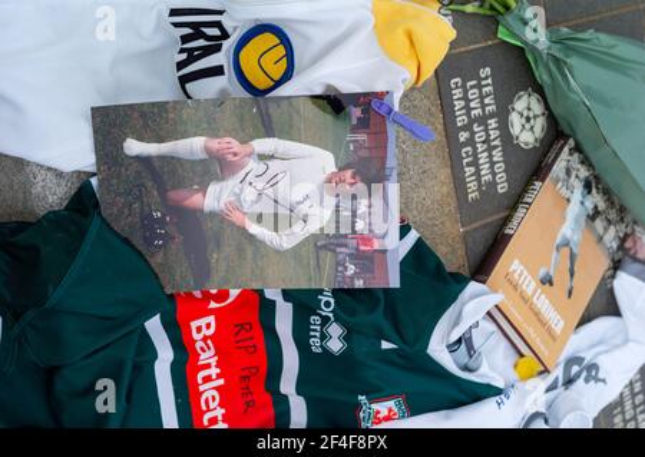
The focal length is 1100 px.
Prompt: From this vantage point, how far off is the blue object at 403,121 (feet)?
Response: 4.7 ft

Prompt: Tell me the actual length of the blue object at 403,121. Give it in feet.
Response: 0.3 ft

